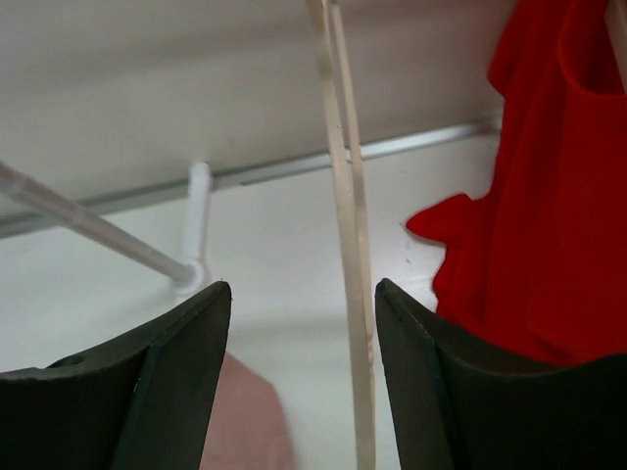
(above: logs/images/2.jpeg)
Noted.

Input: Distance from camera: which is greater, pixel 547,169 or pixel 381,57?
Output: pixel 381,57
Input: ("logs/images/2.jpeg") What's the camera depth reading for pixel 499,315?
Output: around 43.8 centimetres
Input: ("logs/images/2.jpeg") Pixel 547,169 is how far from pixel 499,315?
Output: around 17.1 centimetres
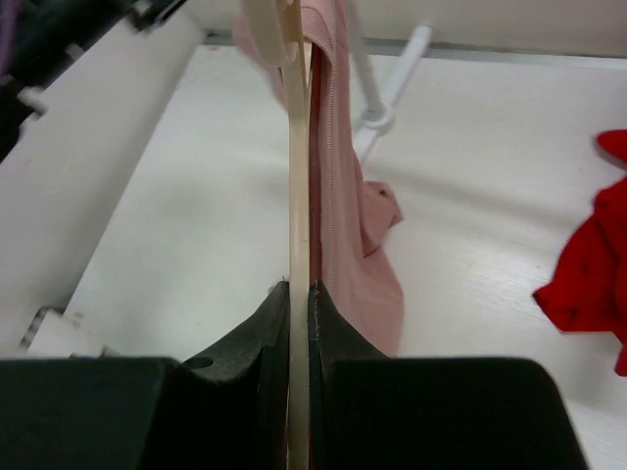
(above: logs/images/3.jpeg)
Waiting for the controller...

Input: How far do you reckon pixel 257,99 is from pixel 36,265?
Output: around 57.3 centimetres
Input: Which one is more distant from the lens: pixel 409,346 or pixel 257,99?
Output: pixel 257,99
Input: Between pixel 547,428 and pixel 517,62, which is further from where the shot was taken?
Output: pixel 517,62
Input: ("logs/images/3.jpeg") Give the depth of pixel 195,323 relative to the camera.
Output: around 68.2 centimetres
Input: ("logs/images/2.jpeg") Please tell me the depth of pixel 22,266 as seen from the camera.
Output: around 65.0 centimetres
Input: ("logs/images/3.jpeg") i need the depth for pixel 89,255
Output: around 88.6 centimetres
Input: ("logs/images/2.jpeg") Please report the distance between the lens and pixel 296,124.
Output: around 56.7 centimetres
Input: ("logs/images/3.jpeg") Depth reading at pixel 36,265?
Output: around 79.4 centimetres
